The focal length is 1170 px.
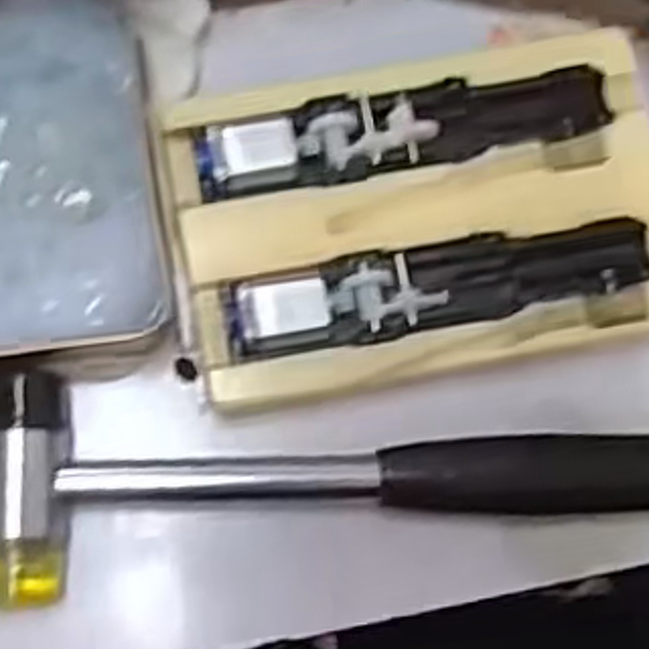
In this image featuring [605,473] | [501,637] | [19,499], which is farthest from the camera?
[501,637]

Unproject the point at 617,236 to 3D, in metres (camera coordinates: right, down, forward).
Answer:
(0.082, -0.025, 0.331)

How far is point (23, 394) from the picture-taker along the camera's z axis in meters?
0.312

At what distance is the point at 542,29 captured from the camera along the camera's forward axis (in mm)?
362

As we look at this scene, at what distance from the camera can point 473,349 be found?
0.326 meters

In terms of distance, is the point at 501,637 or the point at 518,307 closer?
the point at 518,307

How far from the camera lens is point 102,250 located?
0.324 m

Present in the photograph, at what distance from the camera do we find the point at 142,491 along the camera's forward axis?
32.5 cm

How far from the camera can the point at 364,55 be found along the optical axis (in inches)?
14.20

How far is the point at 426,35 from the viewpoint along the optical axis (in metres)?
0.361

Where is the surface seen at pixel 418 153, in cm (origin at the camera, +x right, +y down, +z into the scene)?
(2.7, -4.9, 33.1)

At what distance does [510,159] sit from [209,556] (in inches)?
5.49

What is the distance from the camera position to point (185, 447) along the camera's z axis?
0.328 meters

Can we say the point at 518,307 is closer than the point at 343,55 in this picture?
Yes

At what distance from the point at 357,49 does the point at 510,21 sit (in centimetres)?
4.8

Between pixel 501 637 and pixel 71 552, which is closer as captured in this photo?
pixel 71 552

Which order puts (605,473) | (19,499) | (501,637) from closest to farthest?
(19,499) < (605,473) < (501,637)

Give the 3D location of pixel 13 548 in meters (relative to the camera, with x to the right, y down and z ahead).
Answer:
(-0.081, 0.058, 0.304)

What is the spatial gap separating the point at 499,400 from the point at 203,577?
97mm

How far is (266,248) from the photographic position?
321 mm

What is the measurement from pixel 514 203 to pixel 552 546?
9.6 centimetres

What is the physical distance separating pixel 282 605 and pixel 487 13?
0.188 meters

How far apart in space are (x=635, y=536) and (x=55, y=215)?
188 mm
